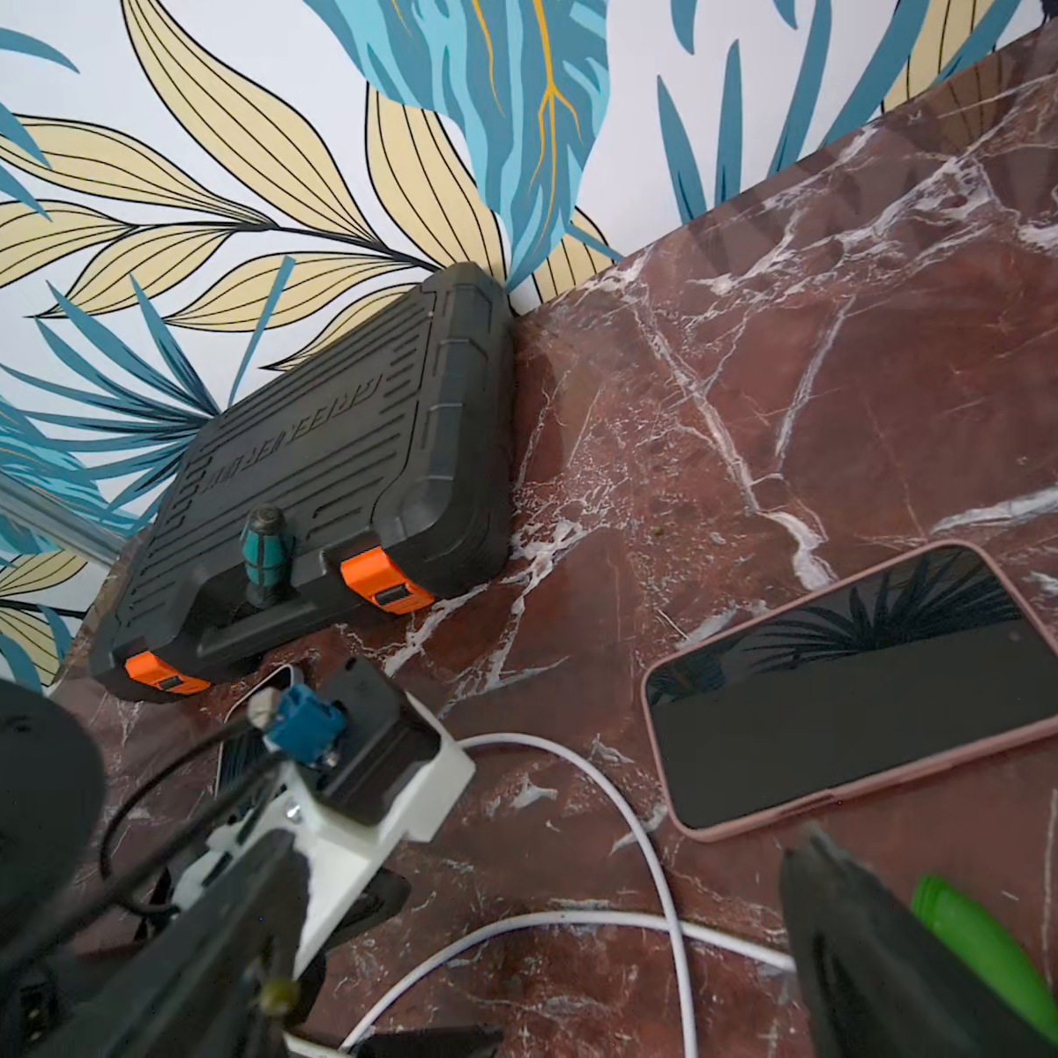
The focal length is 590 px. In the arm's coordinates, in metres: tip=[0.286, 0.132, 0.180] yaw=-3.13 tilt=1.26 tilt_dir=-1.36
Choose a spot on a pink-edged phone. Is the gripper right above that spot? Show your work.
Pink-edged phone: at (905, 674)
Going straight down, the gripper lands at: (802, 989)
Offset right in the picture ≈ 0.065 m
Offset up in the picture ≈ 0.086 m
Picture right, in the arm's axes = (cos(yaw), sin(yaw)) = (cos(-3.13), sin(-3.13)) = (-1.000, -0.012)
Picture up, in the arm's axes = (-sin(yaw), cos(yaw)) = (0.012, -1.000)
Move = offset right · picture right + offset up · picture up = 0.065 · (-1.000, -0.012) + 0.086 · (0.012, -1.000) = (-0.064, -0.087) m
Goal = tip + move = (0.286, 0.132) + (-0.064, -0.087) = (0.222, 0.045) m
Distance to move = √((-0.064)² + (-0.087)²) = 0.108 m
Lined up (within 0.02 m)? 0.108 ≥ 0.02, so no
